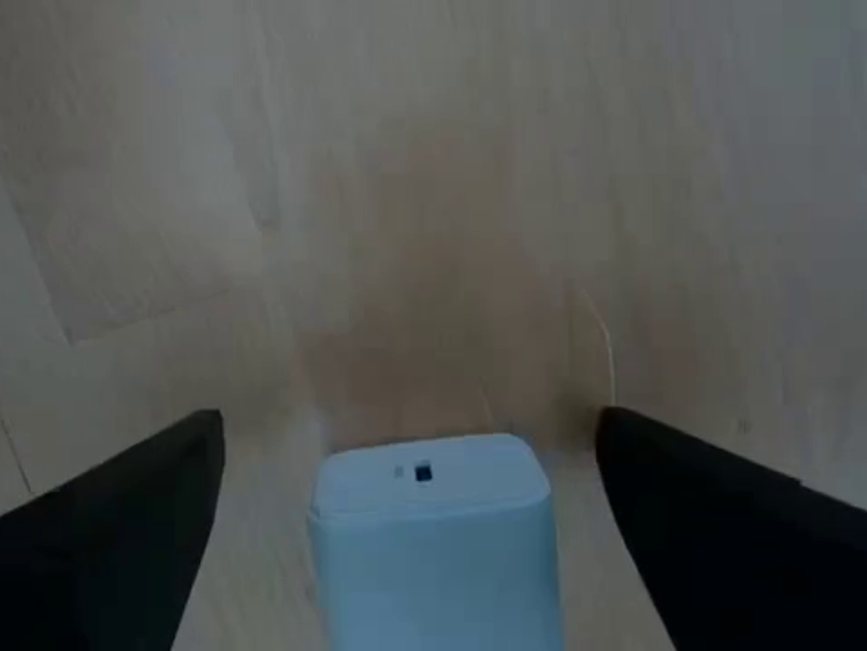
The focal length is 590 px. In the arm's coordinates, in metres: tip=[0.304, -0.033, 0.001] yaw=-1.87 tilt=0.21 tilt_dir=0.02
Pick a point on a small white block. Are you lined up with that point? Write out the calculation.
Small white block: at (438, 539)
Going straight down, the gripper lands at: (411, 428)
Error right in the picture ≈ 0.003 m
Error up in the picture ≈ -0.007 m
Picture right, in the arm's axes = (cos(yaw), sin(yaw)) = (cos(-1.87), sin(-1.87)) = (-0.295, -0.956)
Picture up, in the arm's axes = (-sin(yaw), cos(yaw)) = (0.956, -0.295)
Move = error right × picture right + error up × picture up = 0.003 × (-0.295, -0.956) + (-0.007) × (0.956, -0.295) = (-0.008, -0.001) m
Target = tip + move = (0.304, -0.033) + (-0.008, -0.001) = (0.296, -0.034) m
Distance to move = √((-0.008)² + (-0.001)²) = 0.008 m
Lined up (within 0.02 m)? 0.008 < 0.02, so yes
